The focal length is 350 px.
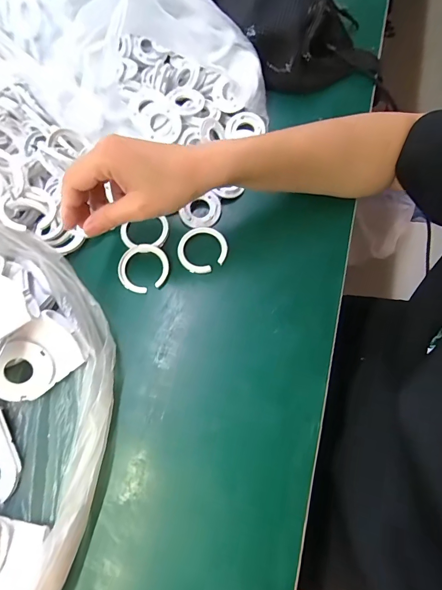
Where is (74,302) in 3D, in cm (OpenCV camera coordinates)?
(-13.6, 0.8, 32.8)

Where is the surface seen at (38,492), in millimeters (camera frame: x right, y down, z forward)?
(-159, 173, 303)

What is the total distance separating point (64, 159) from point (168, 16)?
0.180 meters

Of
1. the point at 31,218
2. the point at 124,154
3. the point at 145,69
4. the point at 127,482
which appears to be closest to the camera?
the point at 124,154

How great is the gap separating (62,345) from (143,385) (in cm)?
8.3

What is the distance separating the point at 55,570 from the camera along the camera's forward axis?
0.256 m

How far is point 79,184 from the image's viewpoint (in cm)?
28.4

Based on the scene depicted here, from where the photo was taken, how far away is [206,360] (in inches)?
13.08

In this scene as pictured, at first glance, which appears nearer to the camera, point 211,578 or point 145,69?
point 211,578

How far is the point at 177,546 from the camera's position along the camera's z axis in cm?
27.8

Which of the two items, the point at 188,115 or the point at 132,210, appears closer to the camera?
the point at 132,210

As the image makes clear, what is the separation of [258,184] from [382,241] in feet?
2.844

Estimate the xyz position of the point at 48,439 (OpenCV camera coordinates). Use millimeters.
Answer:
(-156, 131, 316)

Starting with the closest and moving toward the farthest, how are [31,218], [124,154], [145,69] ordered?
1. [124,154]
2. [31,218]
3. [145,69]

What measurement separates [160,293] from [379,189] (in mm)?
245

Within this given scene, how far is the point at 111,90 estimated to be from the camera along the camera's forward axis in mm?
380

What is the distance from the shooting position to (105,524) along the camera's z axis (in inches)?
11.45

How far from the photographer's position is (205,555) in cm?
27.5

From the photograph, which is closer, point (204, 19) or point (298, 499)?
point (298, 499)

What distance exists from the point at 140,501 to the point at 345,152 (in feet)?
1.197

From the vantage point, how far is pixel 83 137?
38.2 cm

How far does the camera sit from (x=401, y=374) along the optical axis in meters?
0.320

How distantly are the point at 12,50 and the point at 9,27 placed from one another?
8.4cm
